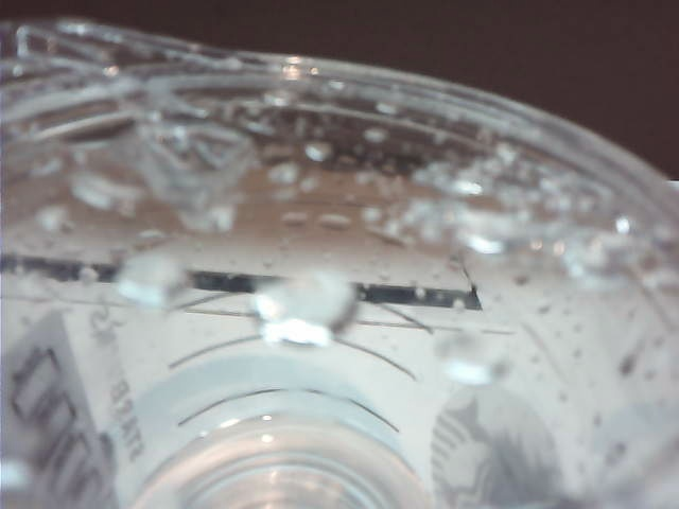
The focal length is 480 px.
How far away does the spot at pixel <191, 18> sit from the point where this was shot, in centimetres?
29.5 cm

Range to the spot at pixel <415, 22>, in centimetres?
29.6 cm

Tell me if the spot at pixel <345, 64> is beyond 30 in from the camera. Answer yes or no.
no

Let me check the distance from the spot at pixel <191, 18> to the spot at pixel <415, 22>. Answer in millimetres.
137 mm

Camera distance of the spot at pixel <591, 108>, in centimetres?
33.1 cm

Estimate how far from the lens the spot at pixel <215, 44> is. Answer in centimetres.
30.5 cm

